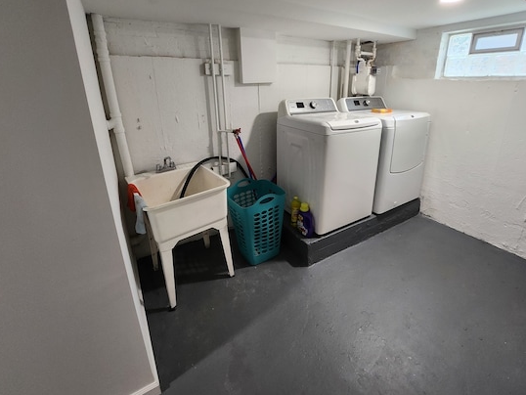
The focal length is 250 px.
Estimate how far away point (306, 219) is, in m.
1.923
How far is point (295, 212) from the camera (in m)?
2.014
